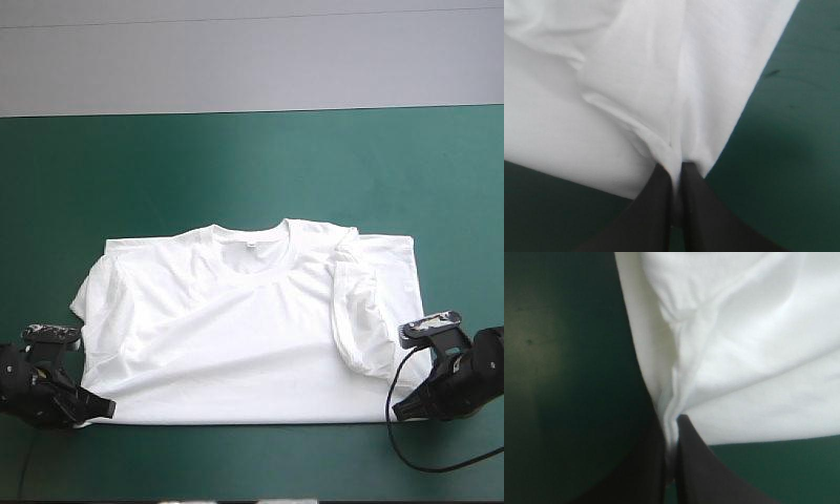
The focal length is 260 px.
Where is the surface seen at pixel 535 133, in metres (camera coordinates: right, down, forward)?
(-0.063, 0.009, 0.121)

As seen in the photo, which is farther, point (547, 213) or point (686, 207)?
point (547, 213)

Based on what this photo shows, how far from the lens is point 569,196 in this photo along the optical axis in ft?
0.435

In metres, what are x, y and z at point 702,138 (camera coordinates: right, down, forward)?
(0.013, 0.011, 0.113)

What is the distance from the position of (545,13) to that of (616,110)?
0.159ft

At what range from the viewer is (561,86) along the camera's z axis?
0.378ft

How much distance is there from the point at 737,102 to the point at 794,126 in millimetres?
27

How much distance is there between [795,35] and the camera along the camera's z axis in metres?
0.103

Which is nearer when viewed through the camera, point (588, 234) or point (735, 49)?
point (735, 49)

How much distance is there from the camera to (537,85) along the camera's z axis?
0.116 m

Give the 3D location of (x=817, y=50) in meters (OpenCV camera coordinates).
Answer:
(0.058, -0.025, 0.104)

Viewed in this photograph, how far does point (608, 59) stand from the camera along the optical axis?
108 mm

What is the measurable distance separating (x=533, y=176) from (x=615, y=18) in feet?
0.289

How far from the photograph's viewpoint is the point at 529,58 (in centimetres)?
11.3

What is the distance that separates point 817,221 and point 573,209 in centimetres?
12.0

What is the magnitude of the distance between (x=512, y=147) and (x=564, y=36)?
0.194ft

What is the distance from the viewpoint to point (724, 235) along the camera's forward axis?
0.216ft

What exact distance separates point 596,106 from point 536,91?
0.028m

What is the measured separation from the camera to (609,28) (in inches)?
4.15

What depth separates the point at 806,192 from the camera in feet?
0.395
